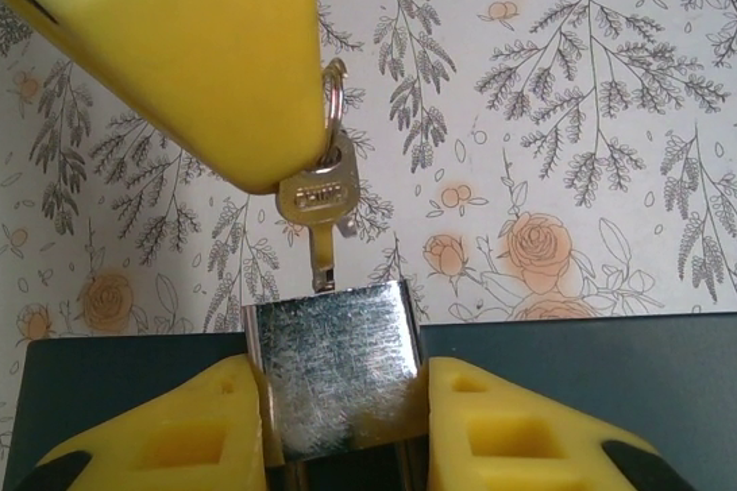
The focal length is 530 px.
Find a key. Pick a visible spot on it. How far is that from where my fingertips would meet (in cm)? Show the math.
Where the fingertips would meet: pixel (345, 387), depth ≈ 9.4 cm
Key: pixel (320, 194), depth ≈ 8.3 cm
Forward = object depth - fingertip depth = 8.3 - 9.4 = -1.1 cm
Right of the fingertips ≈ -0.4 cm
Down from the fingertips ≈ -3.4 cm
Total distance = sqrt(forward^2 + right^2 + down^2) = sqrt((-1.1)^2 + (-0.4)^2 + (-3.4)^2) = 3.6 cm
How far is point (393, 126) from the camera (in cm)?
25.2
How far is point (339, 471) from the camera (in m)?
0.085
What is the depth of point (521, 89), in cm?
24.6
